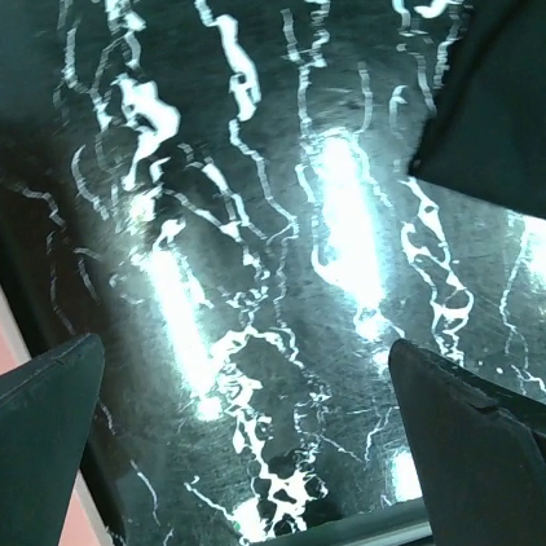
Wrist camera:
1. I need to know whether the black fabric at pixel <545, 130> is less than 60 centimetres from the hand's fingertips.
yes
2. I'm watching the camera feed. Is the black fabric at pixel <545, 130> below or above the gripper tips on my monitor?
above
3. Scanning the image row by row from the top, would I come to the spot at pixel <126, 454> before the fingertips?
no
